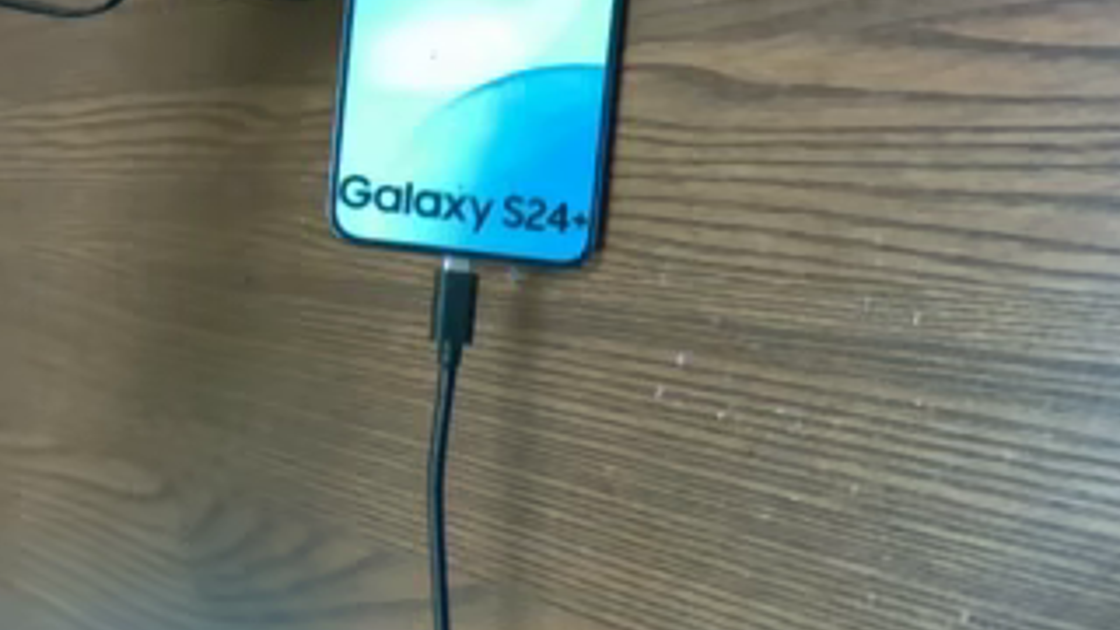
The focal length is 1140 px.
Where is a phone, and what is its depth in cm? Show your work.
Position in the image: (488, 1)
Edge pixels: (348, 32), (616, 58)
Apparent size = √((616 − 348)² + (58 − 32)²) = 269 px
Actual size ≈ 8.0 cm
Depth = focal length × actual size ÷ apparent size = 1140 × 8.0 ÷ 269 = 33.9 cm
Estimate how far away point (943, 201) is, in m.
0.262
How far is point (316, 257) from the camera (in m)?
0.414
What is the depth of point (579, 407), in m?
0.334
